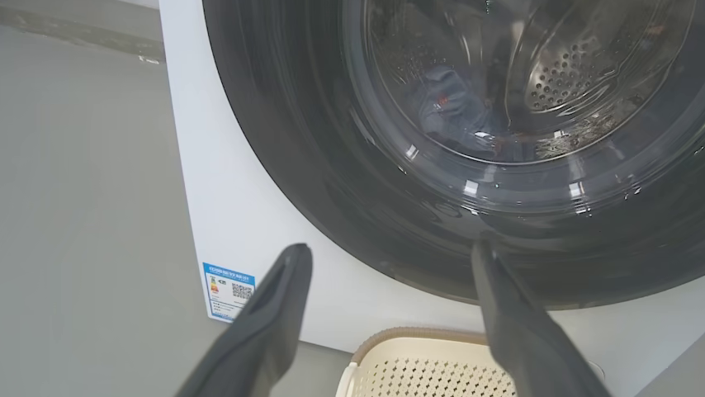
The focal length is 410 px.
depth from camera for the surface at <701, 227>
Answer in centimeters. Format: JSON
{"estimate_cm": 27.3}
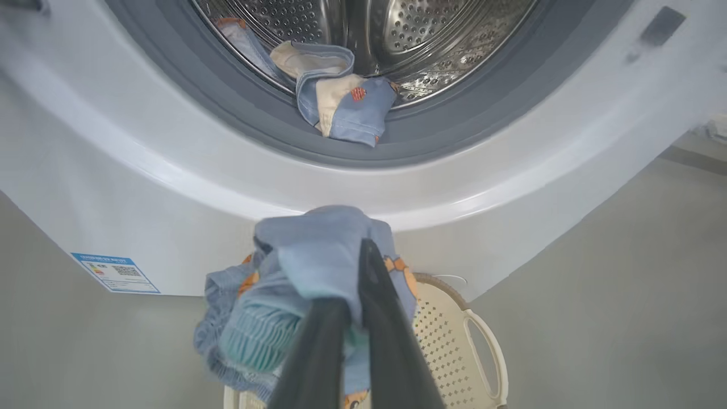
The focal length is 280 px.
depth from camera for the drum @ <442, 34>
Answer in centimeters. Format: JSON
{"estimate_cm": 42.3}
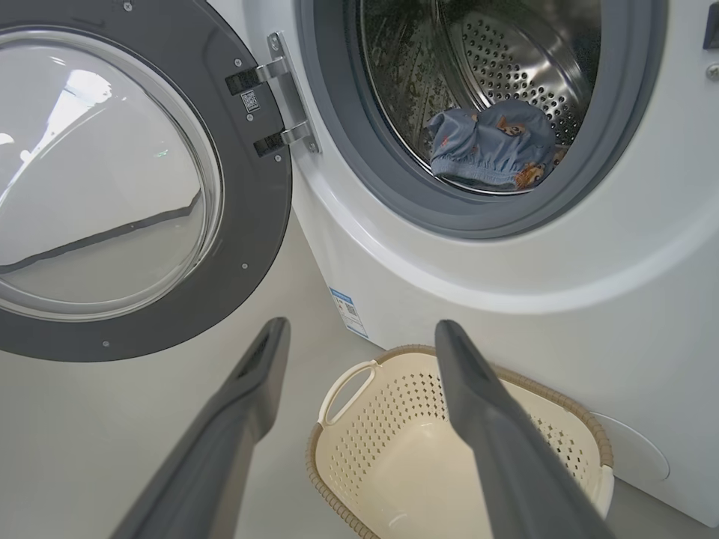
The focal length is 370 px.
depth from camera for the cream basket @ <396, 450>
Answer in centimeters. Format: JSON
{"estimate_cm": 49.7}
